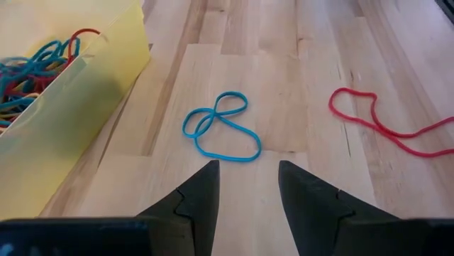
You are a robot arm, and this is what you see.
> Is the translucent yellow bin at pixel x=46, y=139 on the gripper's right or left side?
Hmm, left.
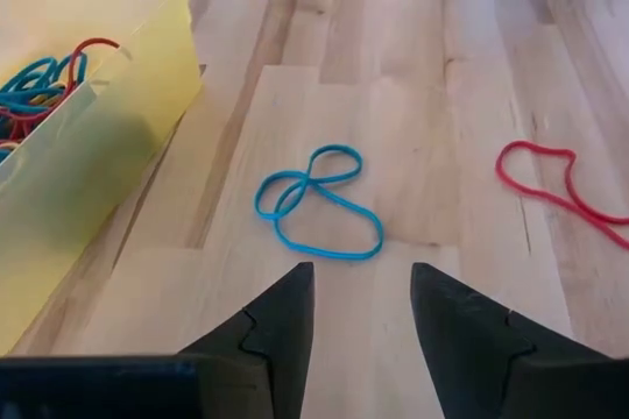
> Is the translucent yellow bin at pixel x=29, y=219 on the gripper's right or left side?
Hmm, left.
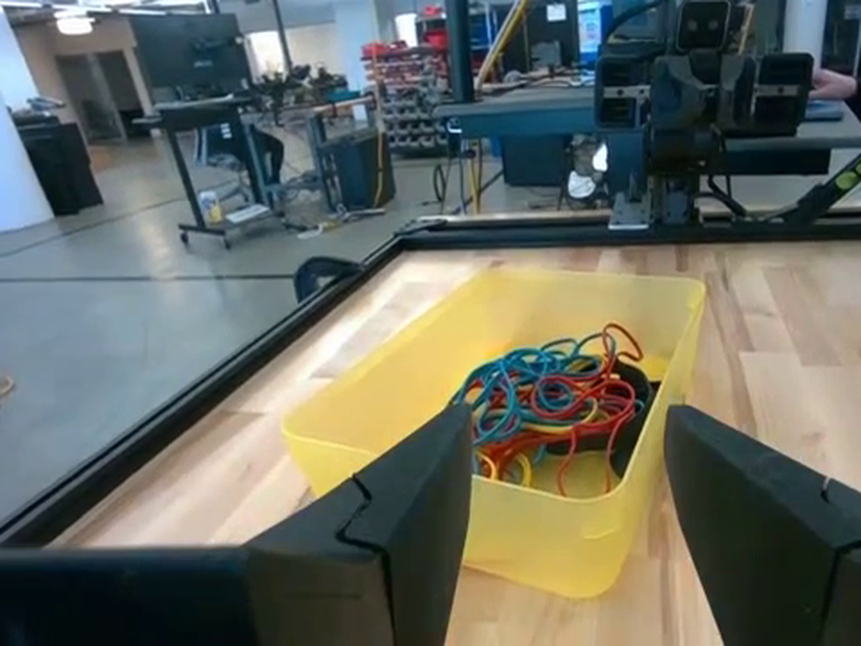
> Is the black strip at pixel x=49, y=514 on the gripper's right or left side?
Hmm, left.
